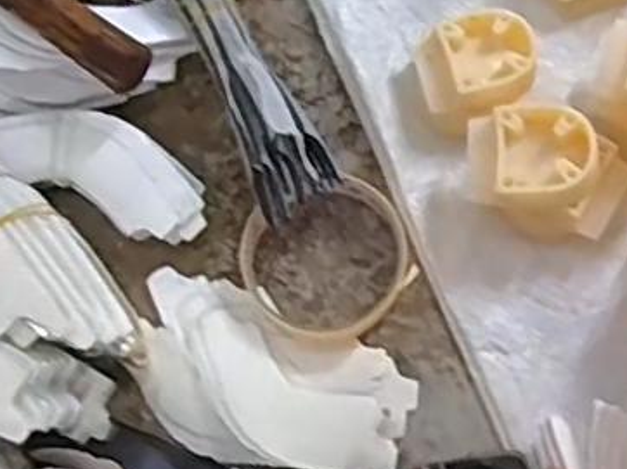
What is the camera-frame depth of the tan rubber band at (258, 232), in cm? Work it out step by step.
Opposite edges: (244, 290), (408, 234)
Actual size across the line of sight ≈ 8.9 cm
Size in the image = √((408 - 244)² + (290 - 234)²) = 173 px
Focal length ≈ 1010 px
Depth = focal length · actual size / size in the image = 1010 · 8.9 / 173 = 52.0 cm
